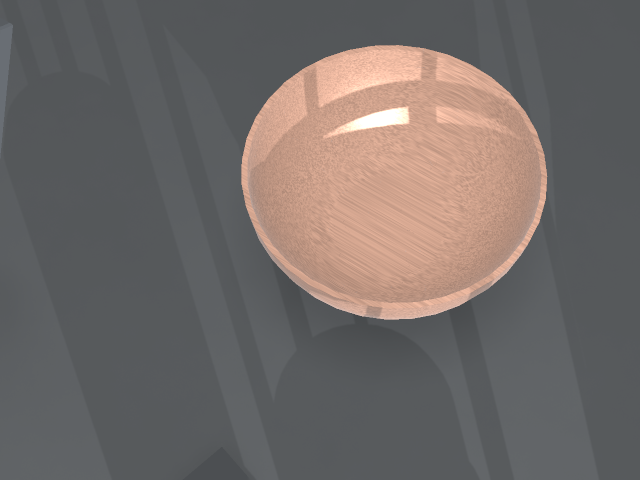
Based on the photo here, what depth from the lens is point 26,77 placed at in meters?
0.677

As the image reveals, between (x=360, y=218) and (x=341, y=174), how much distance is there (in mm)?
30

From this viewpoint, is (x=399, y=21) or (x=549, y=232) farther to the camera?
(x=399, y=21)

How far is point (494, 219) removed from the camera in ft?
1.990

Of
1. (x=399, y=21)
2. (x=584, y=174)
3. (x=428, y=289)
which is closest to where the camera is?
(x=428, y=289)

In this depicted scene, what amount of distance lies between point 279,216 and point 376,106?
8.9cm

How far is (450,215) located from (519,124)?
0.226 feet

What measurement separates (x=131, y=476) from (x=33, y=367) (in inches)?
3.27

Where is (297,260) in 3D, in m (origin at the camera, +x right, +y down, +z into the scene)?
(-0.012, 0.011, 0.594)

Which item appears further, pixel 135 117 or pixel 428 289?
pixel 135 117

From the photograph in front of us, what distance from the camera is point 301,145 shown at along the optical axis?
623 millimetres

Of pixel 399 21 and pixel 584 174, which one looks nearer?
pixel 584 174

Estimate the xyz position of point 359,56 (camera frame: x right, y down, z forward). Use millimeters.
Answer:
(22, -102, 605)

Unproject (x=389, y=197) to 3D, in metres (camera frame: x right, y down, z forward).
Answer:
(0.040, -0.025, 0.632)

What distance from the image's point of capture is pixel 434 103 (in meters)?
0.626

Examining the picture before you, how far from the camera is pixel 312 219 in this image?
0.623 metres

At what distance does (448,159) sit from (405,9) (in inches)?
4.83

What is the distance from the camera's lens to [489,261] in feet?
1.932

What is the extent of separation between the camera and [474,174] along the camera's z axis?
0.624m

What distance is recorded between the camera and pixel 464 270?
59.9 centimetres

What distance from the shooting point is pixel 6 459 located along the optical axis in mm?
567

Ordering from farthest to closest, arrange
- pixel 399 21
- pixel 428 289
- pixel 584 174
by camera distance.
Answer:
1. pixel 399 21
2. pixel 584 174
3. pixel 428 289

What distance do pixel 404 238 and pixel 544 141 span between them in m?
0.109
